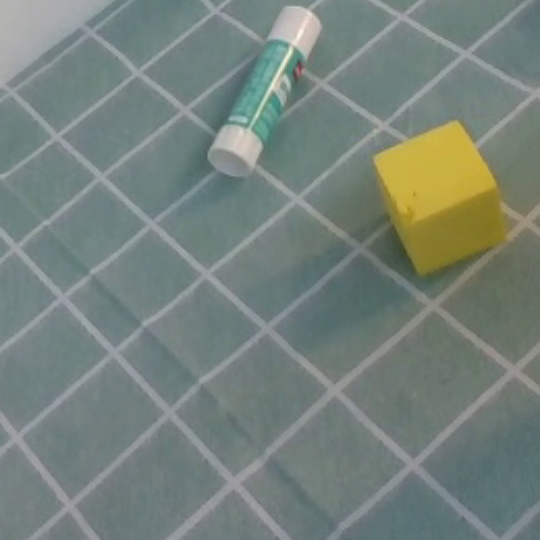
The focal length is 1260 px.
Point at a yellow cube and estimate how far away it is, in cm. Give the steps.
Pixel: (437, 185)
Opposite edges: (417, 138), (467, 257)
Apparent size = √((467 − 417)² + (257 − 138)²) = 129 px
Actual size ≈ 4.7 cm
Distance from the camera = focal length × actual size / apparent size = 1260 × 4.7 / 129 = 45.9 cm
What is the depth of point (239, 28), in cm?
58.4
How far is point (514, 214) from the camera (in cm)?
47.1
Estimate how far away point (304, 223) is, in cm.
49.9
